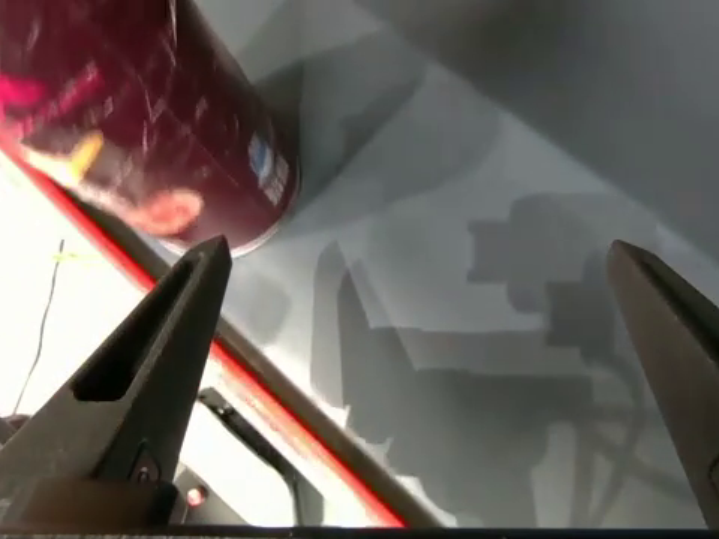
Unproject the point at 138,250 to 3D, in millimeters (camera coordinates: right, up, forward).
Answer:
(-101, 9, 230)

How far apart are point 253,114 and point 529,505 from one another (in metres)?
0.17

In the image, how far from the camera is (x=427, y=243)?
205 mm

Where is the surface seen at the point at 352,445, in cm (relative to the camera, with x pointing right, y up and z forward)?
(-0.2, -6.8, 19.1)

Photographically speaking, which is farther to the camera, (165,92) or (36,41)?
(165,92)

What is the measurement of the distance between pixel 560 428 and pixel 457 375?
0.144 feet

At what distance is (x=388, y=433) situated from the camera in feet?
0.62

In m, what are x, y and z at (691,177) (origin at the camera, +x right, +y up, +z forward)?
(0.141, 0.039, 0.198)

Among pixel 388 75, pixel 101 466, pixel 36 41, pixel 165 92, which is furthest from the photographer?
pixel 388 75

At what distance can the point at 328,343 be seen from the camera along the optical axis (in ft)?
0.66

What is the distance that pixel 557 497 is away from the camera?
178 millimetres

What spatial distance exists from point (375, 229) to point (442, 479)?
103 mm

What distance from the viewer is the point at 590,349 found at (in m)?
0.19

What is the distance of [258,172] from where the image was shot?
0.601 feet

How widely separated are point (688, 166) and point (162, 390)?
8.54 inches

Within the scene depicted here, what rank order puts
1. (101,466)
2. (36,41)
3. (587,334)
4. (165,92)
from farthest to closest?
(587,334) → (165,92) → (36,41) → (101,466)

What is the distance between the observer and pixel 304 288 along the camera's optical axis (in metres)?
0.21

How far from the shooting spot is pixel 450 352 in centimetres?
19.4

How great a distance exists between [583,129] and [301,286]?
5.51 inches

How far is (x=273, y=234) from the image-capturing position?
21.5 cm

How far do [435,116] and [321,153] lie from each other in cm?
5.4

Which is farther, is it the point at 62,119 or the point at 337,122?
the point at 337,122

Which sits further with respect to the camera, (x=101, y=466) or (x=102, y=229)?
(x=102, y=229)
